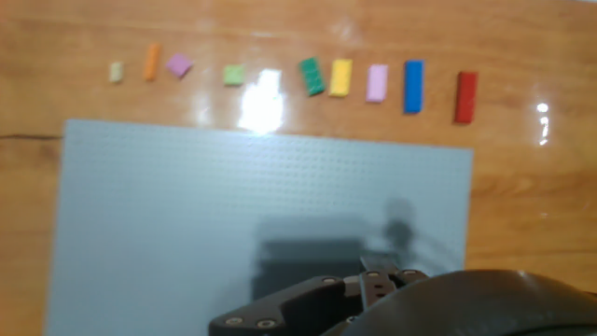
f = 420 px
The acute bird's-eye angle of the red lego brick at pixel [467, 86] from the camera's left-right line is 86 deg.
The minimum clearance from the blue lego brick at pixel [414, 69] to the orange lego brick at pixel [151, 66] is 9 inches.
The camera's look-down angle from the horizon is 85 deg.
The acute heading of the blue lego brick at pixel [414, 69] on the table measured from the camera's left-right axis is 87 deg.
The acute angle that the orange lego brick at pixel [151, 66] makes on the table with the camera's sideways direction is 83 deg.
